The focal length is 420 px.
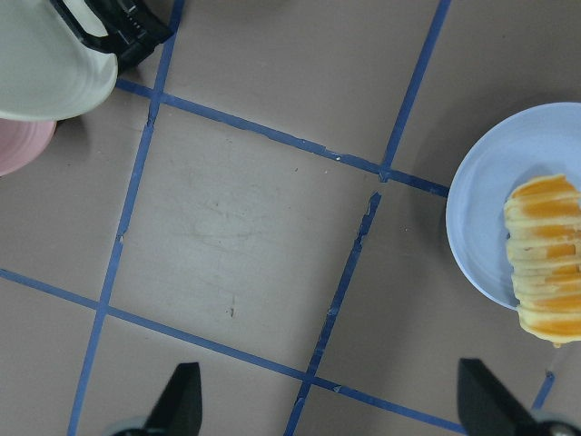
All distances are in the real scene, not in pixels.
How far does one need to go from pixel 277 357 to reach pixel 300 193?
18.0cm

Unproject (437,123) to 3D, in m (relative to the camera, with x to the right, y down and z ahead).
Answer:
(0.139, -0.092, 0.405)

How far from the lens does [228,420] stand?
0.474m

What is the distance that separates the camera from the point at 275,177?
0.424 meters

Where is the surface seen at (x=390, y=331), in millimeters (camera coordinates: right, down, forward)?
(103, 118, 444)

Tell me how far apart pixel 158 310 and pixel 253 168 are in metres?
0.187

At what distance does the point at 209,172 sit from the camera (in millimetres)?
428

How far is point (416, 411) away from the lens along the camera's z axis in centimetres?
45.7

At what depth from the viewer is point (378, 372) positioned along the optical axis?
452mm

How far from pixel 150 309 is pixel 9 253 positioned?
16.5 centimetres

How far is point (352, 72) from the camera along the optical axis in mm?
402

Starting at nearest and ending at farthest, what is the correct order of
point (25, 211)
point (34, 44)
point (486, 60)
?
1. point (34, 44)
2. point (486, 60)
3. point (25, 211)

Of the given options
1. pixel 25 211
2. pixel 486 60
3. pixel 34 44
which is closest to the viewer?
pixel 34 44

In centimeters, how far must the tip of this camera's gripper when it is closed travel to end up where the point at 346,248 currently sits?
27.6

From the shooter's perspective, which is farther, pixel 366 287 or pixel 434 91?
pixel 366 287

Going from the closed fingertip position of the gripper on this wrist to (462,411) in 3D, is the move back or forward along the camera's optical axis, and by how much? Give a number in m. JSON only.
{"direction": "back", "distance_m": 0.019}

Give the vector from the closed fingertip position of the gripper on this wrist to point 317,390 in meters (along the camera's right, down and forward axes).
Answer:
(0.014, 0.129, 0.300)

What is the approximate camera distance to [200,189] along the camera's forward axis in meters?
0.432

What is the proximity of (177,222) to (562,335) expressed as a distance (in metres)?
0.376

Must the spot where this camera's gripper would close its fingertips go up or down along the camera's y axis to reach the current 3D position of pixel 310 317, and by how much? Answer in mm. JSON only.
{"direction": "down", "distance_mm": 46}

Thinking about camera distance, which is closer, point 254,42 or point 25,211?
point 254,42

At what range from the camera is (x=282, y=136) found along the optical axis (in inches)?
16.41

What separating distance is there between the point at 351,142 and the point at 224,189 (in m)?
0.136

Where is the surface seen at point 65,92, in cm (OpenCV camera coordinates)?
(-19.3, -10.8, 35.7)

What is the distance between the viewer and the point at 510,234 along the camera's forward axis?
0.398 m

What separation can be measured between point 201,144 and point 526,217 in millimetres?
312
